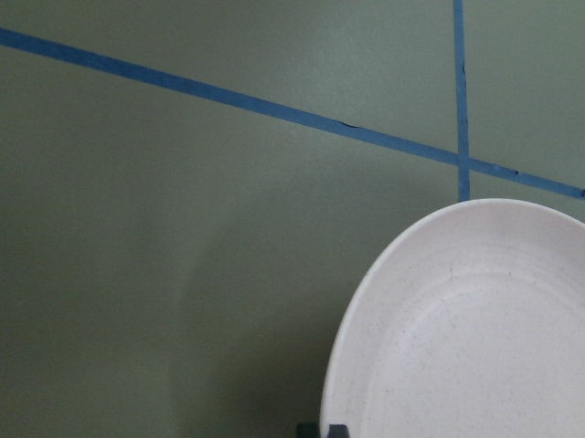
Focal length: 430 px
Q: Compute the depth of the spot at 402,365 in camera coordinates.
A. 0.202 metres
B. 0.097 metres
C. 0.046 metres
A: A.
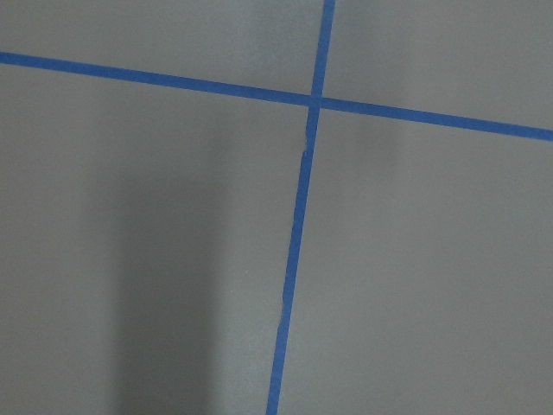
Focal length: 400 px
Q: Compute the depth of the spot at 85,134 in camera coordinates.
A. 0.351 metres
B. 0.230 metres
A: A.
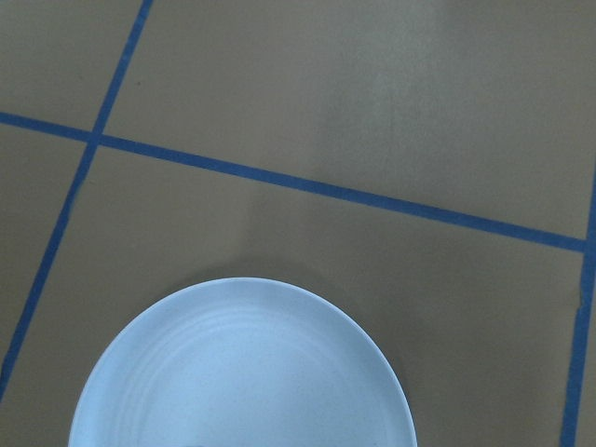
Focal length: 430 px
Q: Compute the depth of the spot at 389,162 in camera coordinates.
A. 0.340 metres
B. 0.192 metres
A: A.
